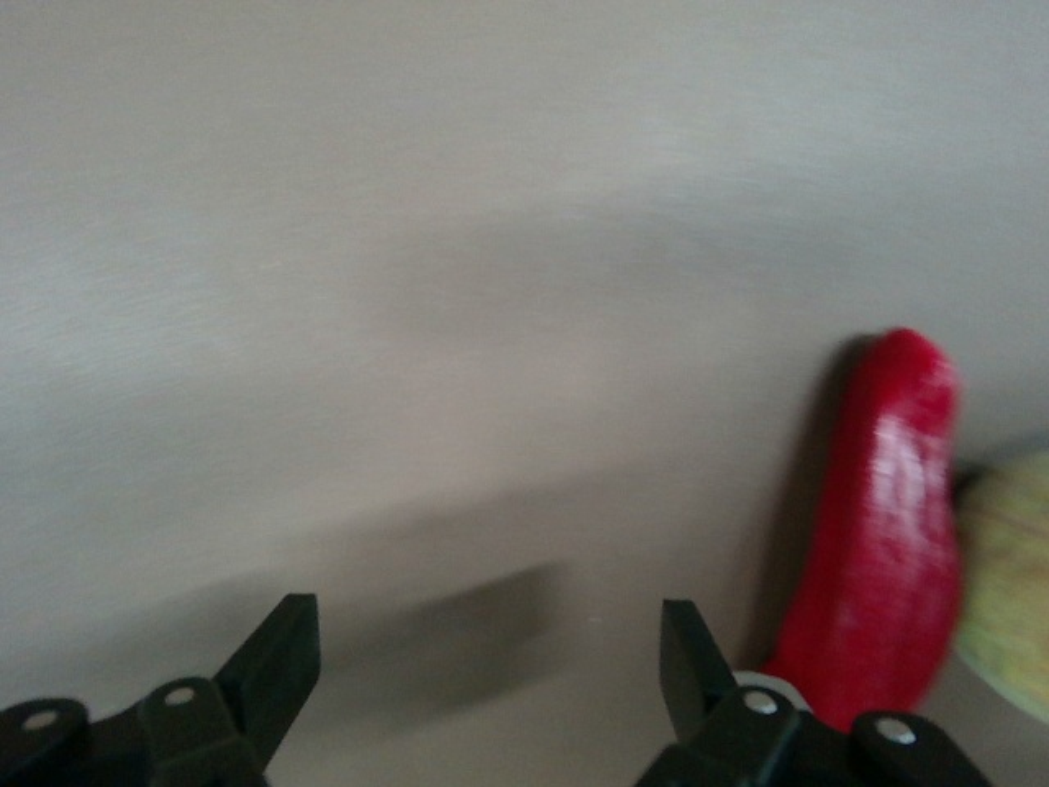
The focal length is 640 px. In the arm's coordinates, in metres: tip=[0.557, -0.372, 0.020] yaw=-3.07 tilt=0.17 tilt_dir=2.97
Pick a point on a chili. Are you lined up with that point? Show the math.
Chili: pixel (876, 525)
Going straight down, the gripper lands at: (480, 599)
Gap right in the image ≈ 0.108 m
Gap up in the image ≈ 0.023 m
Image right, in the arm's axes = (cos(yaw), sin(yaw)) = (cos(-3.07), sin(-3.07)) = (-0.997, -0.072)
Image up, in the arm's axes = (-sin(yaw), cos(yaw)) = (0.072, -0.997)
Move = gap right · image right + gap up · image up = 0.108 · (-0.997, -0.072) + 0.023 · (0.072, -0.997) = (-0.106, -0.031) m
New position = tip + move = (0.557, -0.372) + (-0.106, -0.031) = (0.451, -0.403) m
Length of the move = √((-0.106)² + (-0.031)²) = 0.110 m
Lined up (within 0.02 m)? 0.110 ≥ 0.02, so no
